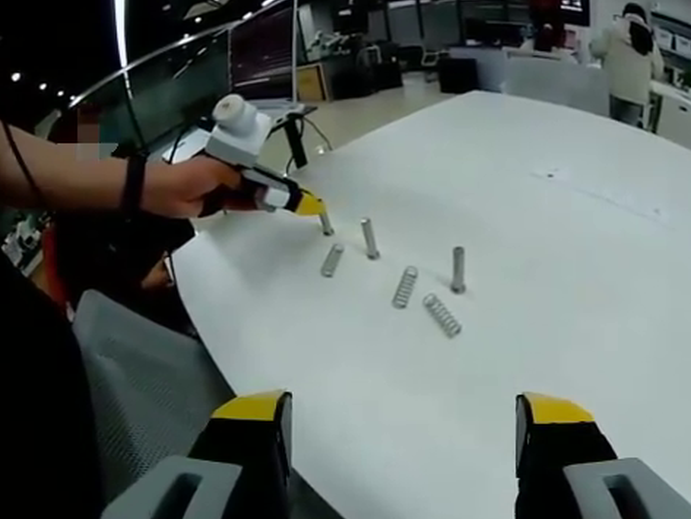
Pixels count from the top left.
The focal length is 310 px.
Query: I wonder if the point at x=301, y=105 is further away from the camera than the pins at x=370, y=237.
Result: Yes.
Query: From where this photo was taken, how far away is the point at x=542, y=366 (mm)?
Result: 230
Query: Less than 1000 mm between the lens and the point at x=417, y=173?
Result: Yes.
Query: Give me the range from the camera to the point at x=348, y=176. Use mm.
Result: 605
